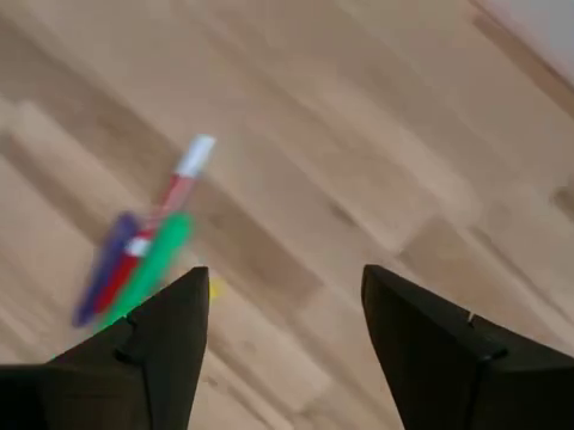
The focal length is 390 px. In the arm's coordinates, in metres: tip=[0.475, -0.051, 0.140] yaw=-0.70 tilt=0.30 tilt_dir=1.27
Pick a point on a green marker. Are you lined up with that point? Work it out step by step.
Green marker: pixel (172, 234)
Where the gripper would land: (295, 226)
Offset right in the image ≈ -0.078 m
Offset up in the image ≈ -0.005 m
Image right, in the arm's axes = (cos(yaw), sin(yaw)) = (cos(-0.70), sin(-0.70)) = (0.765, -0.644)
Image up, in the arm's axes = (-sin(yaw), cos(yaw)) = (0.644, 0.765)
Move = offset right * image right + offset up * image up = -0.078 * (0.765, -0.644) + (-0.005) * (0.644, 0.765) = (-0.063, 0.046) m
Target = tip + move = (0.475, -0.051) + (-0.063, 0.046) = (0.412, -0.005) m
Distance to move = sqrt((-0.063)^2 + 0.046^2) = 0.078 m
Lined up (within 0.02 m)? 0.078 >= 0.02, so no
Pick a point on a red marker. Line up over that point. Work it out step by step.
Red marker: pixel (194, 160)
Where the gripper would land: (295, 226)
Offset right in the image ≈ -0.065 m
Offset up in the image ≈ 0.042 m
Image right, in the arm's axes = (cos(yaw), sin(yaw)) = (cos(-0.70), sin(-0.70)) = (0.765, -0.644)
Image up, in the arm's axes = (-sin(yaw), cos(yaw)) = (0.644, 0.765)
Move = offset right * image right + offset up * image up = -0.065 * (0.765, -0.644) + 0.042 * (0.644, 0.765) = (-0.023, 0.074) m
Target = tip + move = (0.475, -0.051) + (-0.023, 0.074) = (0.452, 0.023) m
Distance to move = sqrt((-0.023)^2 + 0.074^2) = 0.077 m
Lined up before moving (within 0.02 m)? 0.077 >= 0.02, so no
